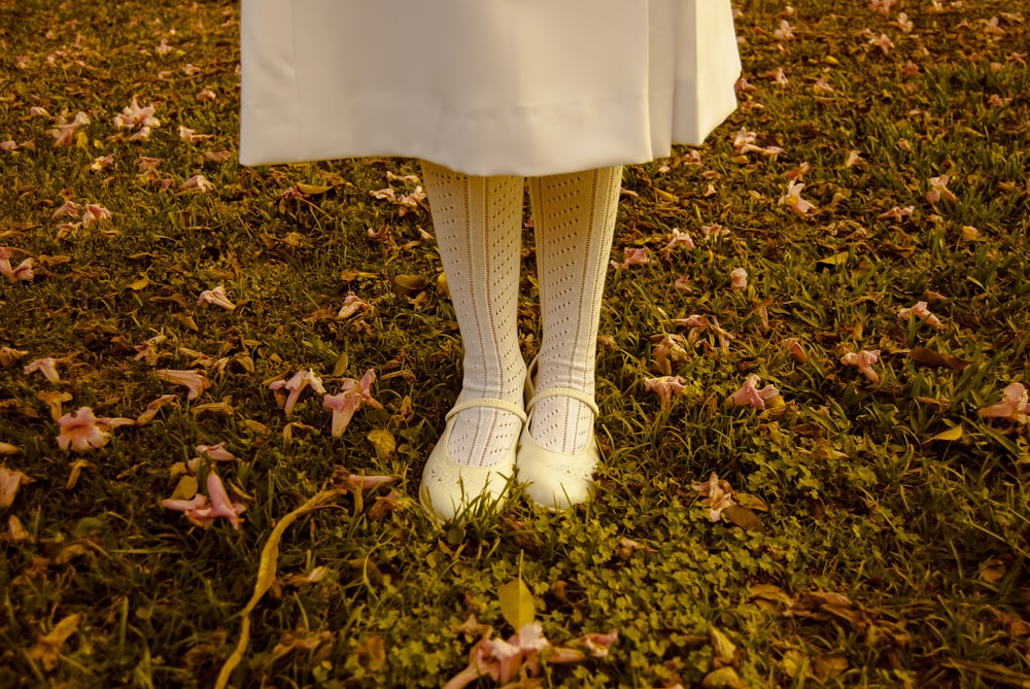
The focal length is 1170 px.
**Question:** Would a ruler show the fallen pink flower at <208, 508> as wider than 2.5 cm?
**Answer:** Yes.

**Question:** Tell me if the white mary jane shoe at <460, 478> is wider than 10 cm.
**Answer:** No.

